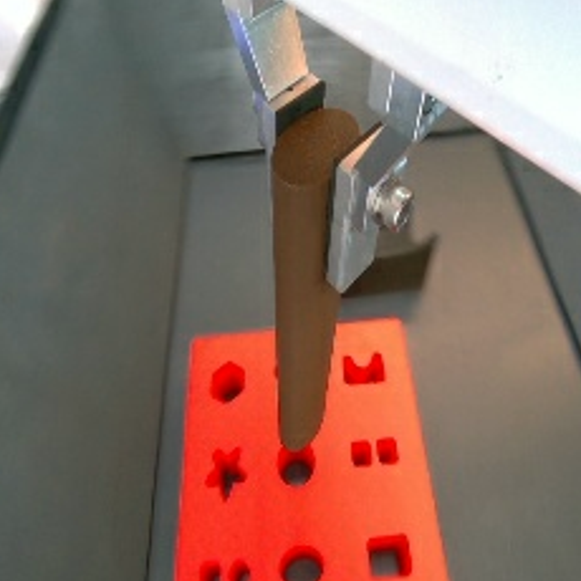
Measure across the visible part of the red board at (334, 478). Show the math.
Physical size ≈ 22.3 cm
Opposite edges: (183, 478), (428, 478)
Apparent size = 428 - 183 = 245 px
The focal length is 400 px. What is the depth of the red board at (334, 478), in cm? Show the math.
Distance = focal length × physical size / apparent size = 400 × 22.3 / 245 = 36.4 cm
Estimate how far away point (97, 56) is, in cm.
54.6
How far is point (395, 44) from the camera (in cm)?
7.7
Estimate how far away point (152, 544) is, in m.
0.386
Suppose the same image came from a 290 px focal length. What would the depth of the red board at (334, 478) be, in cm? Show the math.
Distance = focal length × physical size / apparent size = 290 × 22.3 / 245 = 26.4 cm
